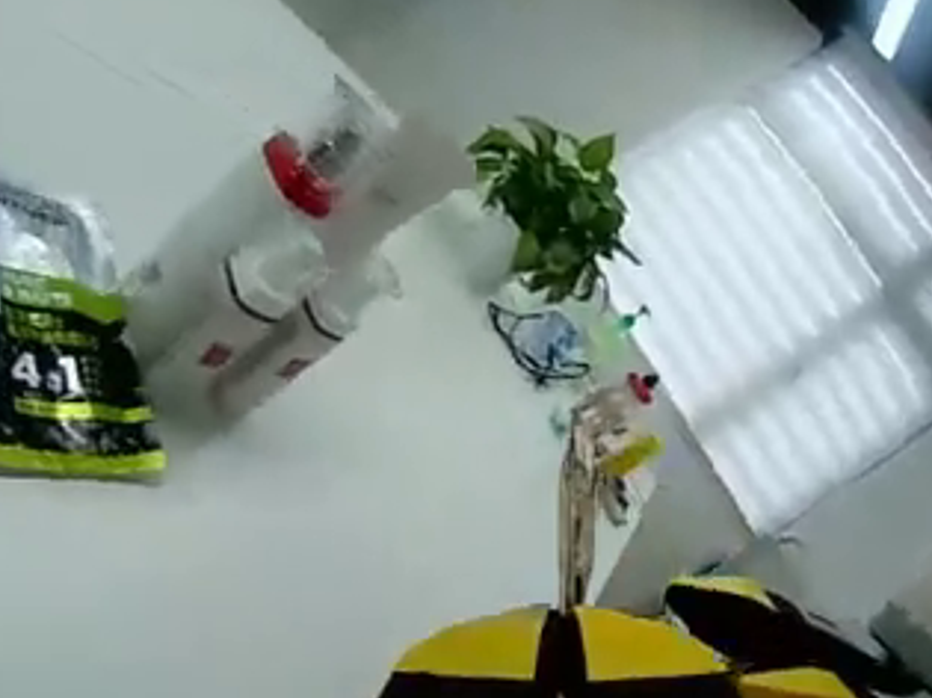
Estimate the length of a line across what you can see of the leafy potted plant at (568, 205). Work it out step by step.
True span: about 22.2 cm
Edges: (508, 217), (618, 196)
Apparent span = sqrt((618 - 508)^2 + (217 - 196)^2) = 112 px
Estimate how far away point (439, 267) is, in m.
0.989
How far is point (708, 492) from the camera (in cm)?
243.5
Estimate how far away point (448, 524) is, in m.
0.478
